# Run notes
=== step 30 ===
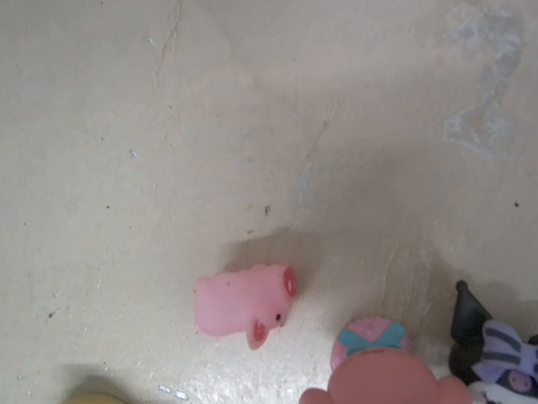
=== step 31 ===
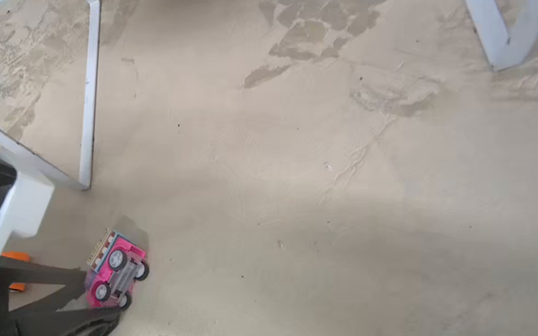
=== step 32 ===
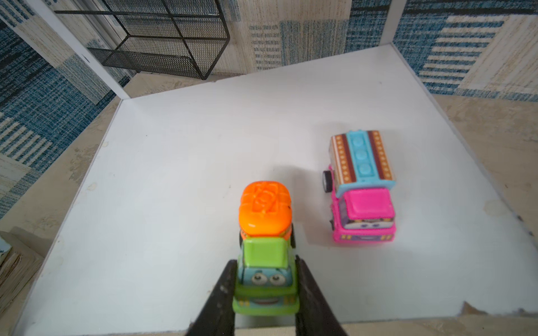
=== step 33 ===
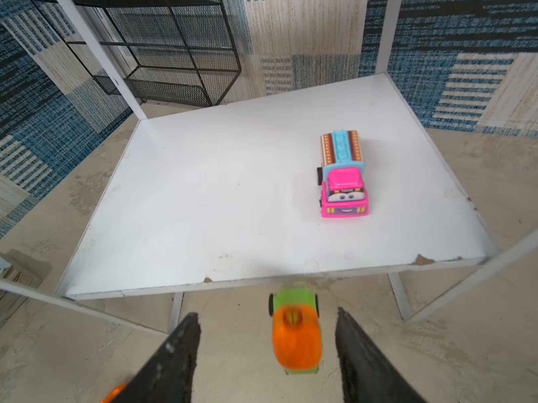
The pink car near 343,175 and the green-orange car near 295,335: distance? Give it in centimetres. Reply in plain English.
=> A string stretched from the pink car near 343,175 to the green-orange car near 295,335 would measure 9.1 cm.
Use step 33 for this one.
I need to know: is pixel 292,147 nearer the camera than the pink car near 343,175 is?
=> No
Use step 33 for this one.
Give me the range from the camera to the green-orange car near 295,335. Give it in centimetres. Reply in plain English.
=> Seen from the camera, the green-orange car near 295,335 lies at a depth of 12.8 cm.
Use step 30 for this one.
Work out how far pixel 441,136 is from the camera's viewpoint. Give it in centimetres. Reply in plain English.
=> The camera is separated from pixel 441,136 by 15.2 cm.
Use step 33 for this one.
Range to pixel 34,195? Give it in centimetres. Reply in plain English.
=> The distance between the camera and pixel 34,195 comes out to 54.1 cm.
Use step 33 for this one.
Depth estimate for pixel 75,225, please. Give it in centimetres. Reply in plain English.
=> Looking through the camera, pixel 75,225 is about 43.3 cm away.
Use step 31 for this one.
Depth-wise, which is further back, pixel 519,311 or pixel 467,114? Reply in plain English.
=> Comparing how far pixel 519,311 and pixel 467,114 are from the camera, the farther is pixel 467,114.
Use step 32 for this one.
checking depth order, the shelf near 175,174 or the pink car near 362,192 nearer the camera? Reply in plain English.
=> Checking the shelf near 175,174 against the pink car near 362,192, the one with less depth is the pink car.
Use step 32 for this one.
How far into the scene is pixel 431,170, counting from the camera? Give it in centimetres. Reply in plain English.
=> The range from the camera to pixel 431,170 is 11.6 cm.
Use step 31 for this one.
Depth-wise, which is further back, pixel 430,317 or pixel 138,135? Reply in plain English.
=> Seen from the camera, of pixel 430,317 and pixel 138,135 the further one is pixel 138,135.
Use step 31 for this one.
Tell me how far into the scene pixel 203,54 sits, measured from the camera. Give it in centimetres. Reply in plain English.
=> The distance from the camera to pixel 203,54 is 31.3 cm.
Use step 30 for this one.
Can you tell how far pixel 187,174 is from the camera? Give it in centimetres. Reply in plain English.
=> The camera is separated from pixel 187,174 by 18.5 cm.
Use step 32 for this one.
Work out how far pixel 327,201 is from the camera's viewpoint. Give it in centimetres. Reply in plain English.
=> The camera is separated from pixel 327,201 by 11.9 cm.
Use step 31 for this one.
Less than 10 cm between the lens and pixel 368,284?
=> No
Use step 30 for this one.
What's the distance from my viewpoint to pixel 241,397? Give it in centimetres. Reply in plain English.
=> The camera sees pixel 241,397 at a depth of 17.4 cm.
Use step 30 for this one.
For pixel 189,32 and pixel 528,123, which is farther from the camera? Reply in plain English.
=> From the camera's viewpoint, the farther of pixel 189,32 and pixel 528,123 is pixel 189,32.
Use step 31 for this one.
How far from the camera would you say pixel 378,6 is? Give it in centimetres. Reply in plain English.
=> The camera is separated from pixel 378,6 by 28.8 cm.
